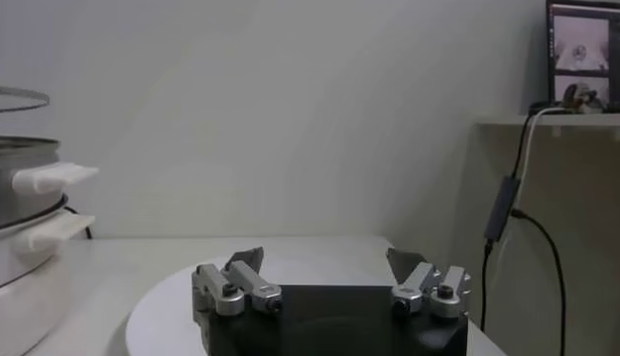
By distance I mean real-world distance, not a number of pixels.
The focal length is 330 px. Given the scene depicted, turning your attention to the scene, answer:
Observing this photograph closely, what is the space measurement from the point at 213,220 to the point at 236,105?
0.25 meters

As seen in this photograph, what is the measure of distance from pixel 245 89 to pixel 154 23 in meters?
0.21

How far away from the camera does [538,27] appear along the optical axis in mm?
741

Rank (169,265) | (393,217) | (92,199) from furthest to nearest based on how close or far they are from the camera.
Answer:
(393,217) → (92,199) → (169,265)

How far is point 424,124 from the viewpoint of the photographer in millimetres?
742

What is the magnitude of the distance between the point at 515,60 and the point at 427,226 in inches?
17.23

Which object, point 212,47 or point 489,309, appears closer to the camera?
point 212,47

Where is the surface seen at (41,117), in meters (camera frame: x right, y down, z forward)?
(-0.521, -0.117, 0.626)

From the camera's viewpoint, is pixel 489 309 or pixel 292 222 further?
pixel 489 309

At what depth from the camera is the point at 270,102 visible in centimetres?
68.0

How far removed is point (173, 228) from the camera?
70.0 centimetres

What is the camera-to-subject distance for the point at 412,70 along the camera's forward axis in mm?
712

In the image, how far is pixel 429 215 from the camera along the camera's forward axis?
2.590 feet

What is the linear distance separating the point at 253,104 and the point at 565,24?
718mm

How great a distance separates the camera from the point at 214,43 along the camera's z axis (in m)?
0.64

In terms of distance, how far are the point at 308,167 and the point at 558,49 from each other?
0.62 metres

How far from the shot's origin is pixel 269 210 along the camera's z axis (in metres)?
0.72

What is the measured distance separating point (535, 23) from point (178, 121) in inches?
32.53

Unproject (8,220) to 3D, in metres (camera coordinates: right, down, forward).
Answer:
(-0.291, 0.041, 0.311)

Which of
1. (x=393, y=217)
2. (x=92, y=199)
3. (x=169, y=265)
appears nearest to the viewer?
(x=169, y=265)

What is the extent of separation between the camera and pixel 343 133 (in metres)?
0.72

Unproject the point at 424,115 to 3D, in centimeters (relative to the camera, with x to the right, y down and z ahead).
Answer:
(26.0, -14.2, 73.8)

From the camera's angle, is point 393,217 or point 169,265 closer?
point 169,265
